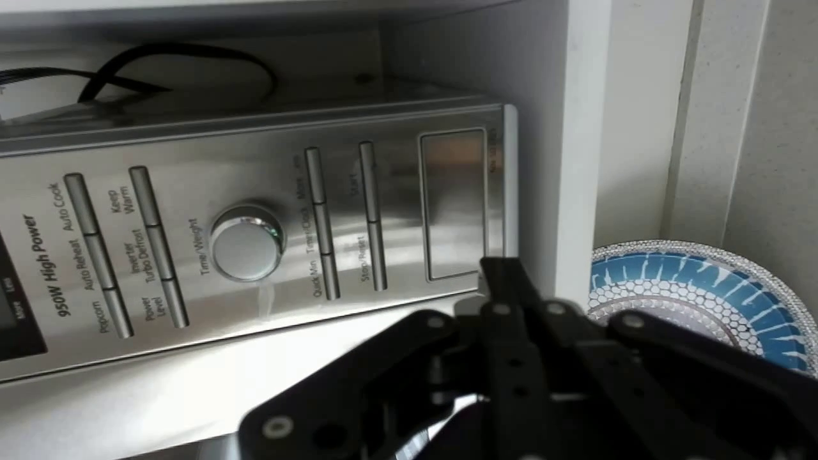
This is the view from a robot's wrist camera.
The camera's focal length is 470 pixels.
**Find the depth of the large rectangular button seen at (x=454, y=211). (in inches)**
8.1 inches

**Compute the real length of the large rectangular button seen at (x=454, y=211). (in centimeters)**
6.5 centimeters

